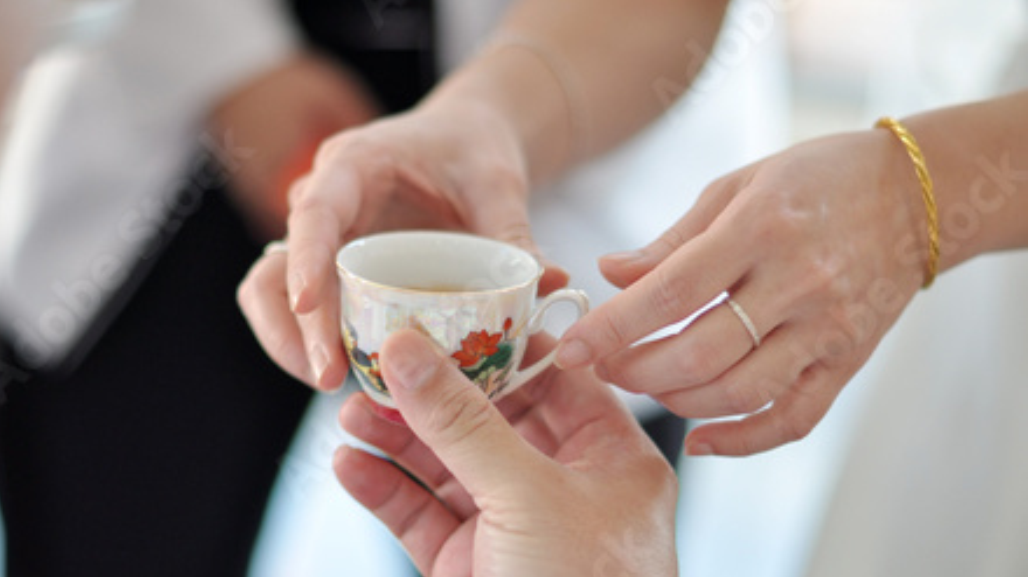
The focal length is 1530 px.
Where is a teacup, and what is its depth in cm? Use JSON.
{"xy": [445, 304], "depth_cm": 47.7}
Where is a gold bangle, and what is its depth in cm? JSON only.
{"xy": [926, 192], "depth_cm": 49.6}
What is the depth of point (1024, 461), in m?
0.549
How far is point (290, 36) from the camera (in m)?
0.681
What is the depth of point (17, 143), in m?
0.683
